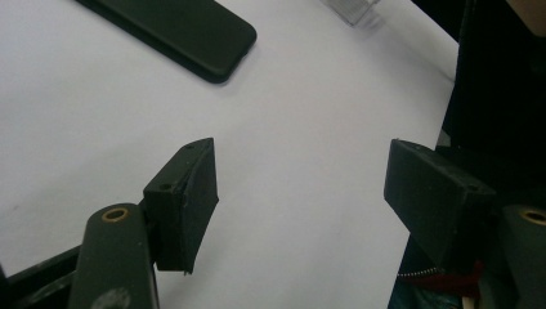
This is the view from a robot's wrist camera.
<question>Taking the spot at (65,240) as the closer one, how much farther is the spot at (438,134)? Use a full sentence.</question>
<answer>The additional distance from the camera to the spot at (438,134), beyond the spot at (65,240), is 0.19 m.</answer>
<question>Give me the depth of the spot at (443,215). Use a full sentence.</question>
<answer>The picture puts the spot at (443,215) at a depth of 0.08 m.</answer>
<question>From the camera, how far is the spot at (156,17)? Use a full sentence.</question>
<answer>The spot at (156,17) appears at a camera distance of 0.20 m.</answer>
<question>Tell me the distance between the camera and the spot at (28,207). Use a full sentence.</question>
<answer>Looking through the camera, the spot at (28,207) is about 0.12 m away.</answer>
